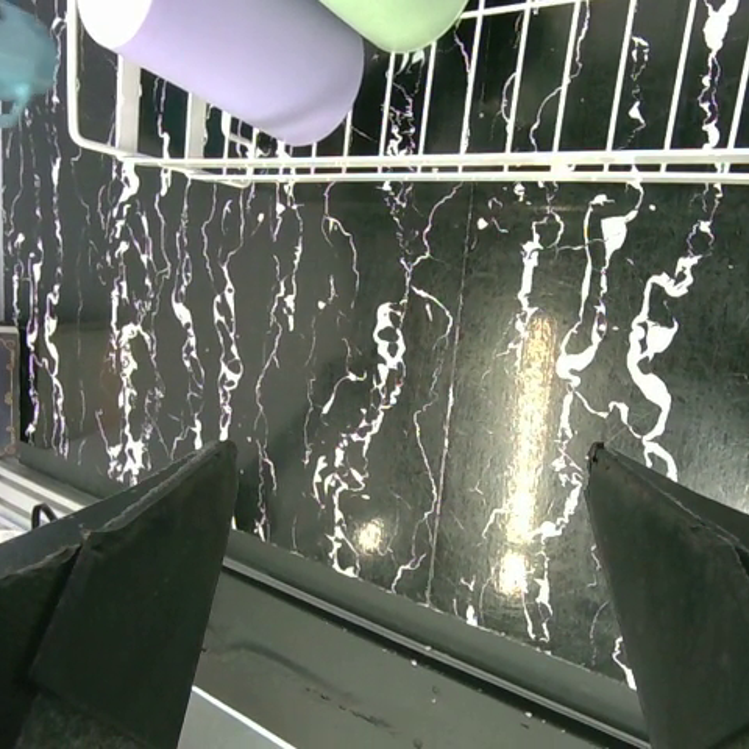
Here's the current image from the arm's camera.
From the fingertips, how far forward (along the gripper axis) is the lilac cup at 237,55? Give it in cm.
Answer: About 23.2 cm.
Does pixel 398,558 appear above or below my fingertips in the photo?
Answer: Below.
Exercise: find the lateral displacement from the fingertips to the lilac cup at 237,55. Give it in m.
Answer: 0.084 m to the left.
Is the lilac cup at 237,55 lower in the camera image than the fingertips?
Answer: No.
